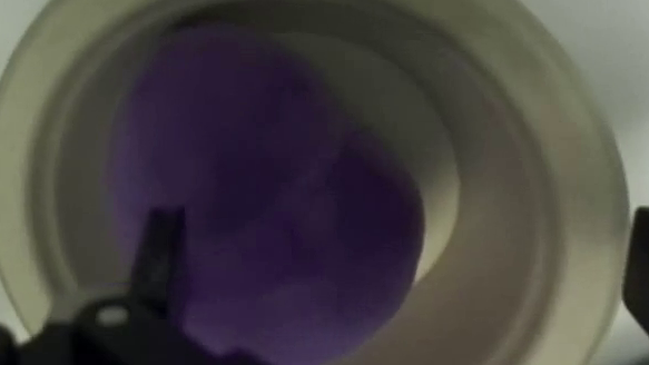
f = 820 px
**What's the depth to the point at <633, 11>? Answer in cm. A rough figure will do.**
21 centimetres

**Camera-to-point at <176, 190> range? Answer in cm. A rough figure will do.**
18 centimetres

**Is the point at <334, 337> less than 30 centimetres from the camera? True or false?**
True

